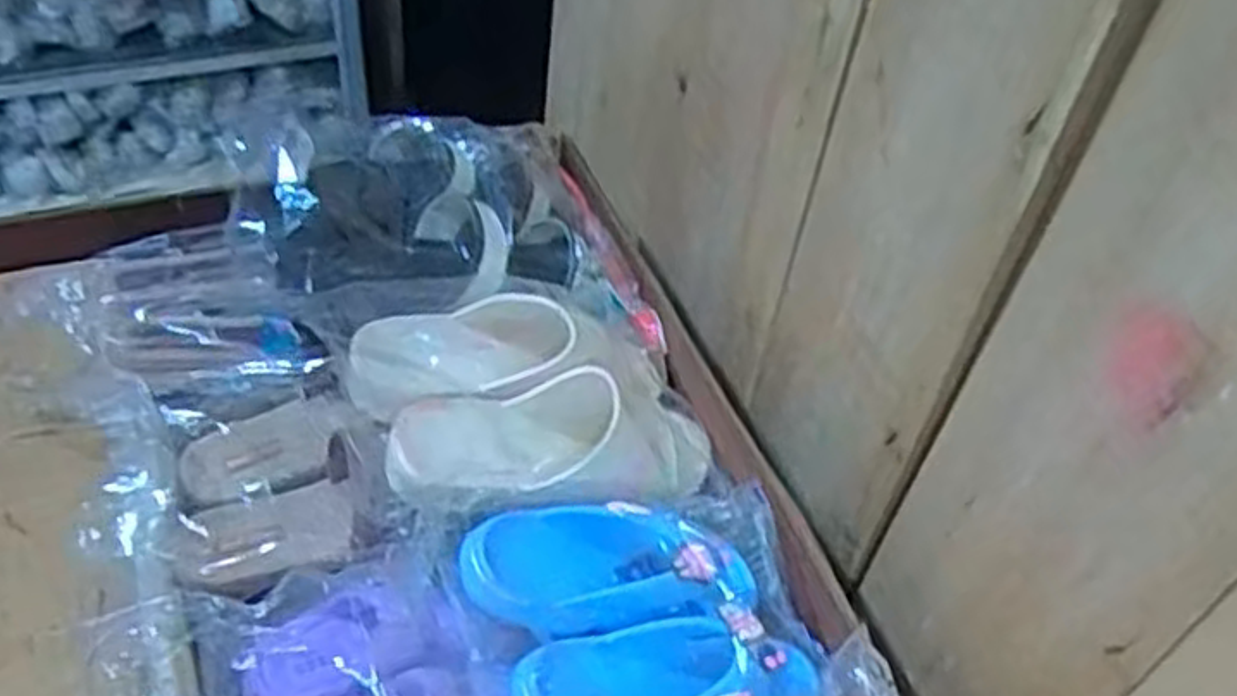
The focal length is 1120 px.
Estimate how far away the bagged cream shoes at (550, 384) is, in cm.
81.0
